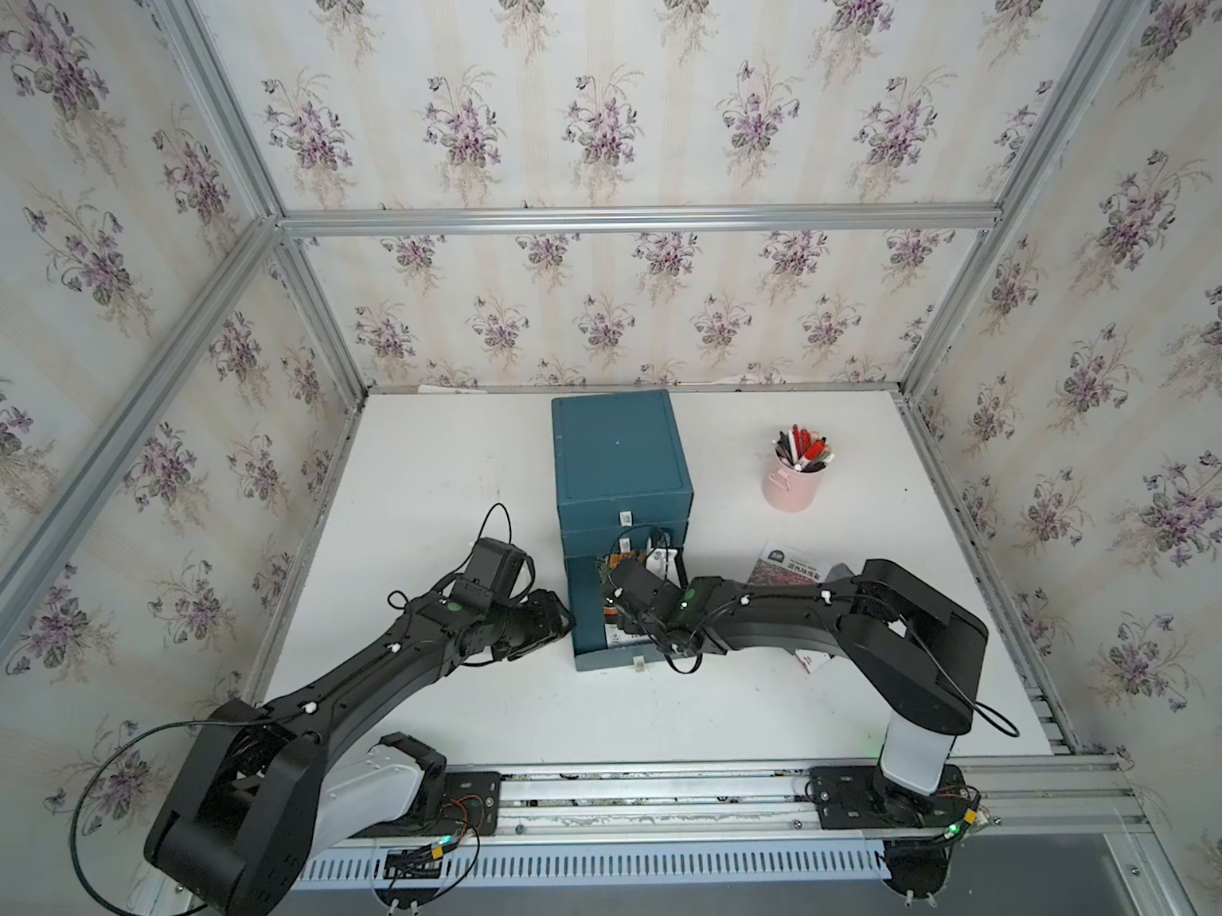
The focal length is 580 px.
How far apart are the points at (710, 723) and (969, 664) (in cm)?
42.6
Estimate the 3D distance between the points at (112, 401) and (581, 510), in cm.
56.7
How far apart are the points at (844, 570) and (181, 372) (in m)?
0.987
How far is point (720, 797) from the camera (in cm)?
76.2
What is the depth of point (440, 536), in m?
0.697
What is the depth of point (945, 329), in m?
1.136
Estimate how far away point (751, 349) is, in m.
1.208
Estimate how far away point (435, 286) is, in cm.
107.9
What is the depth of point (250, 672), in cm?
89.6
